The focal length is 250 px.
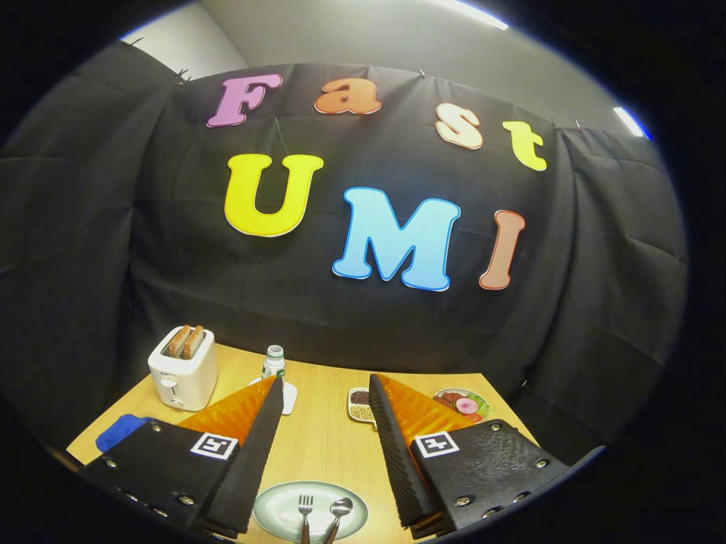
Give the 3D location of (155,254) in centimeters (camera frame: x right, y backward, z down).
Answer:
(-52.9, -47.4, -6.1)

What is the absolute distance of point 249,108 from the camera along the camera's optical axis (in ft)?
1.36

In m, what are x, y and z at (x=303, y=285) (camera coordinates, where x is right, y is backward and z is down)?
(-0.127, -0.521, 0.032)

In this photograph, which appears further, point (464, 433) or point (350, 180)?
point (350, 180)

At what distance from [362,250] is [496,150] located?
456 millimetres

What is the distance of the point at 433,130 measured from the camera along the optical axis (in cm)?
46.8

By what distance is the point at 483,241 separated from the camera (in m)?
0.53

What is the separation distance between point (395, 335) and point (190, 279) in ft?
1.71

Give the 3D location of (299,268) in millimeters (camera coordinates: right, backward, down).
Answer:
(-133, -513, -9)

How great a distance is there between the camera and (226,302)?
20.27 inches

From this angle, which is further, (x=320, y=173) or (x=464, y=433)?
(x=320, y=173)

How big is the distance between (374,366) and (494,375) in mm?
389

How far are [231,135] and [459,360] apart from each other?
857 millimetres

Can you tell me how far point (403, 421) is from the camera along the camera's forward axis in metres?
0.08

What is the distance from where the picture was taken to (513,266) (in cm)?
54.6

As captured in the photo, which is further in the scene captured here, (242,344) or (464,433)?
(242,344)

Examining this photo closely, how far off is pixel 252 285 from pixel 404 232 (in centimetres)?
35.7

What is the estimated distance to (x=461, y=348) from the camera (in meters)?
0.58

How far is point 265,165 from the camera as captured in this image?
0.46 meters

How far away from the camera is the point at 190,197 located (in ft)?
1.49

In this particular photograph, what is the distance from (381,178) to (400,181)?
0.04 m
